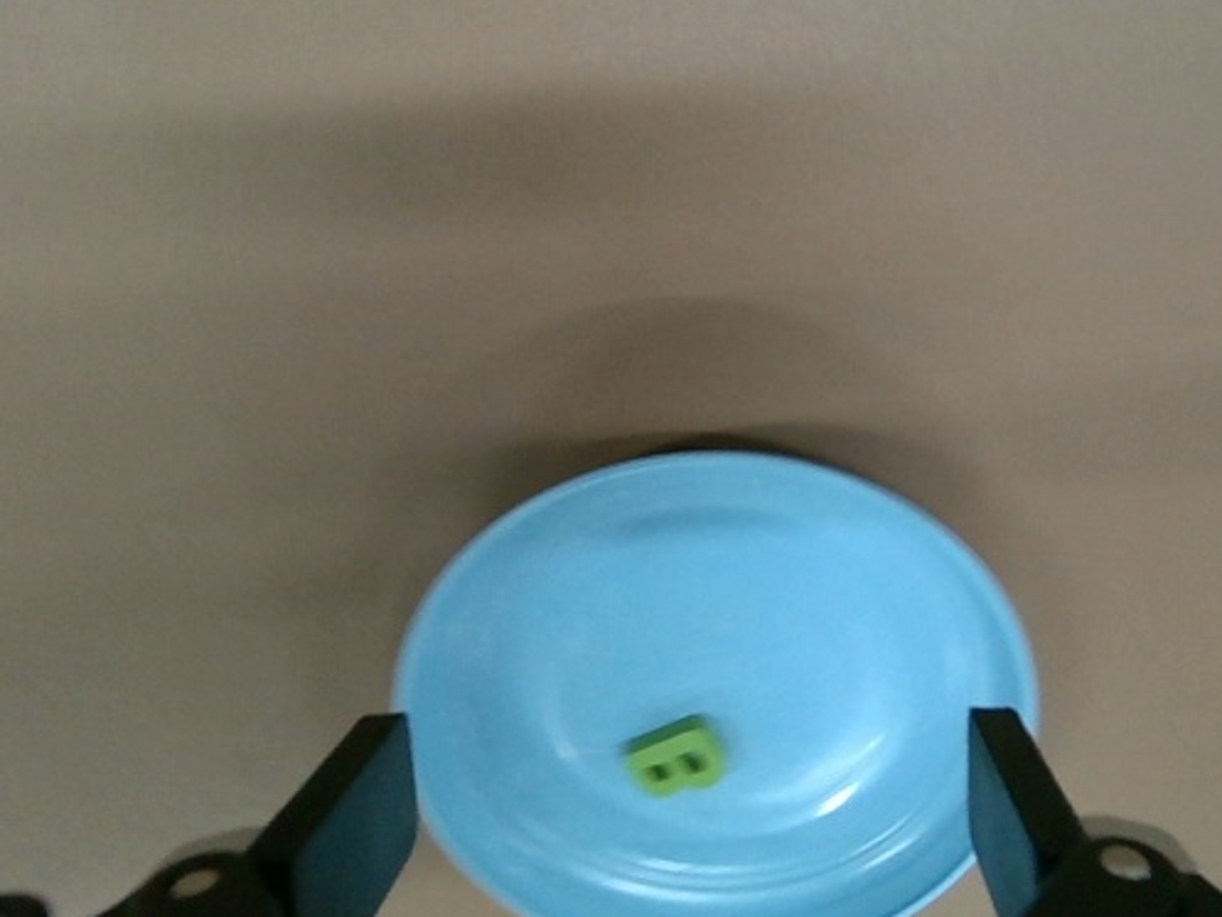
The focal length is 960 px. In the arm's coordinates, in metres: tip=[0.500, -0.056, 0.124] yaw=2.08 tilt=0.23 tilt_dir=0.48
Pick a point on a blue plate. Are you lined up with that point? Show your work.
Blue plate: pixel (689, 684)
Where the gripper would land: (711, 460)
Offset right in the image: about -0.010 m
Offset up in the image: about -0.088 m
Image right, in the arm's axes = (cos(yaw), sin(yaw)) = (cos(2.08), sin(2.08)) = (-0.487, 0.873)
Image up, in the arm's axes = (-sin(yaw), cos(yaw)) = (-0.873, -0.487)
Move = offset right * image right + offset up * image up = -0.010 * (-0.487, 0.873) + (-0.088) * (-0.873, -0.487) = (0.082, 0.034) m
New position = tip + move = (0.500, -0.056) + (0.082, 0.034) = (0.582, -0.022) m
Distance to move = sqrt(0.082^2 + 0.034^2) = 0.089 m
Lined up (within 0.02 m)? 0.089 >= 0.02, so no
